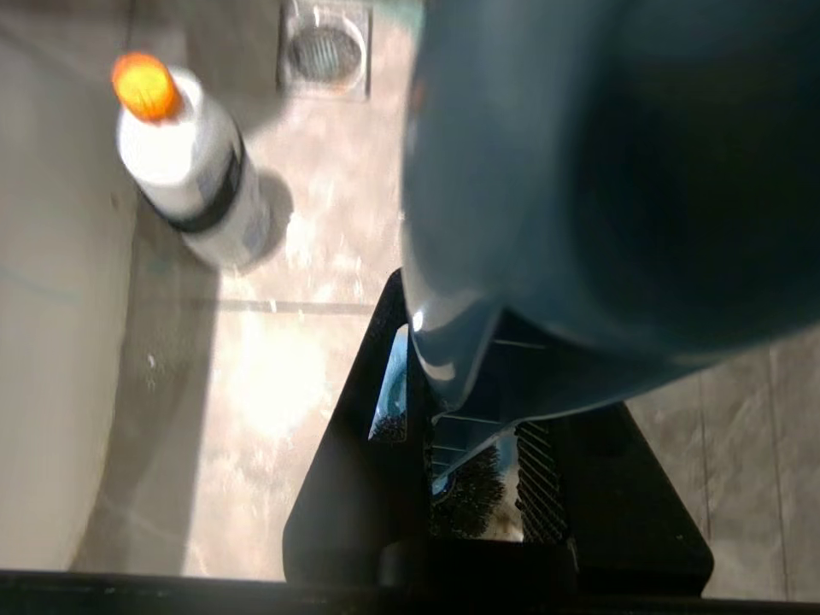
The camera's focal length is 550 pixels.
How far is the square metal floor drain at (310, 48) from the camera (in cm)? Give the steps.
Physical span ≈ 9.9 cm
Endpoints: (279, 47), (370, 52)
Span in the image = √((370 - 279)² + (52 - 47)²) = 91 px
Distance = focal length × physical span / span in the image = 550 × 9.9 / 91 = 59.8 cm
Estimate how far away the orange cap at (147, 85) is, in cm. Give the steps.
Physical span ≈ 3.1 cm
Endpoints: (119, 99), (170, 75)
Span in the image = √((170 - 119)² + (99 - 75)²) = 56 px
Distance = focal length × physical span / span in the image = 550 × 3.1 / 56 = 30.4 cm
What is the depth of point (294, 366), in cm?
56.1
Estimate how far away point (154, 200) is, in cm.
36.9
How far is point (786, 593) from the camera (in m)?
0.557
